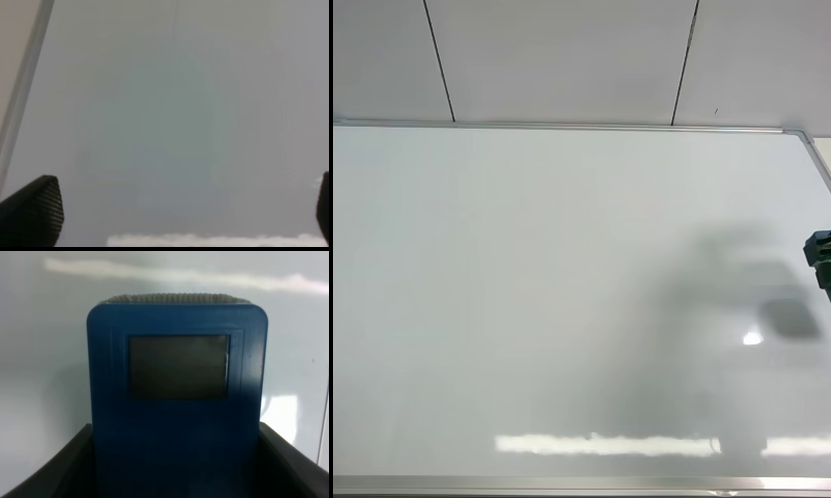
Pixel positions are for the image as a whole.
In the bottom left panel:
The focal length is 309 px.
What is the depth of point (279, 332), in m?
0.180
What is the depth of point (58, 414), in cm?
18.0
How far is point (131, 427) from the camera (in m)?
0.106
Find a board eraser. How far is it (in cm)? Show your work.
Pixel: (177, 400)
Edges: (91, 398), (260, 398)
Size in pixels = 260 - 91 = 169 px
Actual size ~ 5.7 cm
Depth = focal length * actual size / size in pixels = 309 * 5.7 / 169 = 10.4 cm
